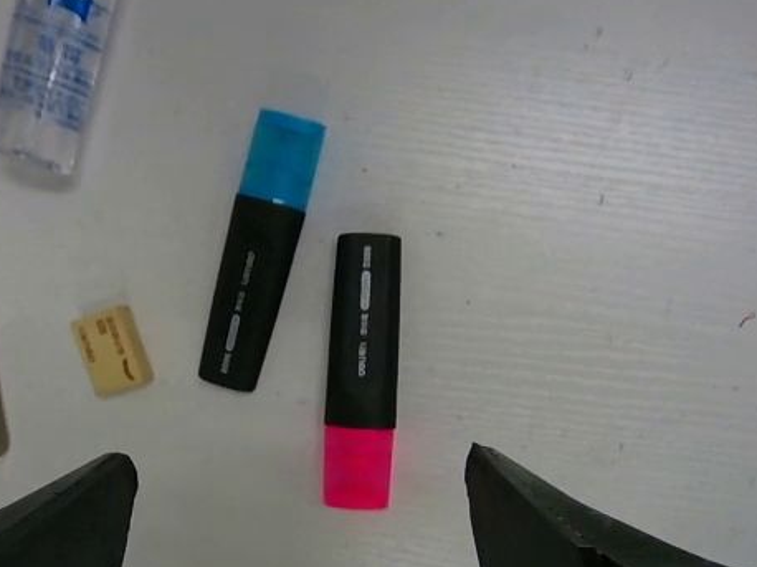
Question: How far away does the pink-and-black highlighter at <364, 318> sit from the point where this was shot?
(A) 50 centimetres
(B) 102 centimetres
(C) 24 centimetres
Answer: (C) 24 centimetres

Question: How far away does the small tan eraser at <108, 334> sit from the point where this was shot?
(A) 26 centimetres
(B) 14 centimetres
Answer: (A) 26 centimetres

Question: Relative to my fingertips, how far to the side is the small tan eraser at <108, 334>?
(A) right 8 centimetres
(B) left 8 centimetres
Answer: (B) left 8 centimetres

Question: In this picture, the pink-and-black highlighter at <364, 318> is left of the gripper or right?
(A) left
(B) right
Answer: (B) right

